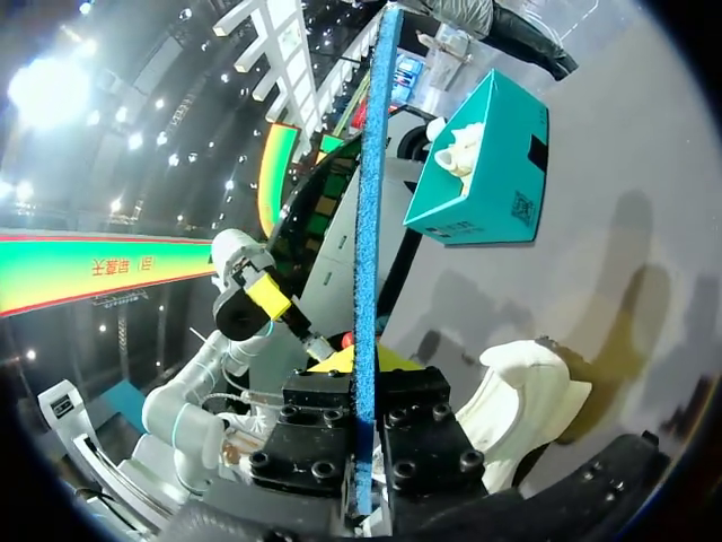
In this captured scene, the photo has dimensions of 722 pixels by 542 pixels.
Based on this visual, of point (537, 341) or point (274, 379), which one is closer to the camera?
point (537, 341)

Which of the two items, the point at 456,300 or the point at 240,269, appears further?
the point at 456,300

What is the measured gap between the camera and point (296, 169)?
6181mm

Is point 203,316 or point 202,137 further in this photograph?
point 203,316

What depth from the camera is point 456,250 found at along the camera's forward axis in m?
0.589

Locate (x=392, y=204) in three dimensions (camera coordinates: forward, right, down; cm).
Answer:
(260.6, 31.6, -62.3)

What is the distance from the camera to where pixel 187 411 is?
31.0 centimetres

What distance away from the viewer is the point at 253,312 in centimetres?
28.3

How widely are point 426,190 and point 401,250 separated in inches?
78.24

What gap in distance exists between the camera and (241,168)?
19.293 feet

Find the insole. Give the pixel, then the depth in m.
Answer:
[369, 226], 0.070 m

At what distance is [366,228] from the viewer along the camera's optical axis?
0.070m

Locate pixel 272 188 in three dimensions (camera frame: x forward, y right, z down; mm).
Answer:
(6067, -2523, -2012)

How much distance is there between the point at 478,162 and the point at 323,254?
2.325 m

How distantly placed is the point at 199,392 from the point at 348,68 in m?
9.241

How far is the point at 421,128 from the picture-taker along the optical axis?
2.517m

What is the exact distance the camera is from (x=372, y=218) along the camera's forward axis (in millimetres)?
69

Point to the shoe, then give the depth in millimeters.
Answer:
(521, 400), 133 millimeters

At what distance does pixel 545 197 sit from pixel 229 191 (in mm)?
7124
